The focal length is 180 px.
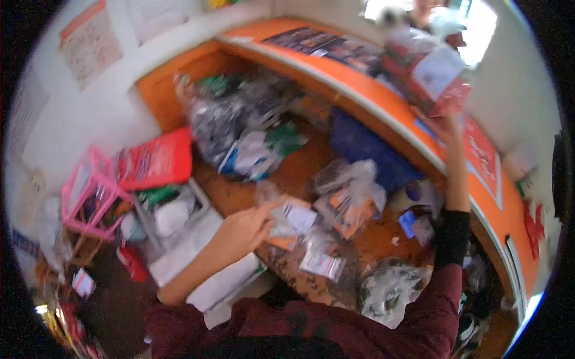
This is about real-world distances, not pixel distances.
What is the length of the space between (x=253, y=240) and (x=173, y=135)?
2.028ft

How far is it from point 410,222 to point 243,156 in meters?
0.74

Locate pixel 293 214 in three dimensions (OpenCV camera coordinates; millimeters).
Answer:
(22, 120, 588)

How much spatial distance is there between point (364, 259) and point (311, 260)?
0.22m

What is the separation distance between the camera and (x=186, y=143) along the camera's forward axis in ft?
2.11

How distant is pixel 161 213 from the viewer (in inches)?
22.78

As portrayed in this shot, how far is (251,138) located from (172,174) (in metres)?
0.36

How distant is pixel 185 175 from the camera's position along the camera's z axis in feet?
2.10

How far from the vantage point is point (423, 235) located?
1.948ft

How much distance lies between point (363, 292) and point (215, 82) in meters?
0.99

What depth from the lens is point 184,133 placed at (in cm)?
64.6

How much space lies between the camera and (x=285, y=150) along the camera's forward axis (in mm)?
738

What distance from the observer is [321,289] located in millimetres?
553

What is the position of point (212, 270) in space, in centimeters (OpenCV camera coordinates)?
(-11.9, 14.7, 24.7)

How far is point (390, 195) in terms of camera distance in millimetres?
620

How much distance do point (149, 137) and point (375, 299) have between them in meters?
1.09

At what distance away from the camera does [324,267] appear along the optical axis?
1.934 feet

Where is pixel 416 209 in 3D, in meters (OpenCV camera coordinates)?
(0.563, 0.142, 0.646)
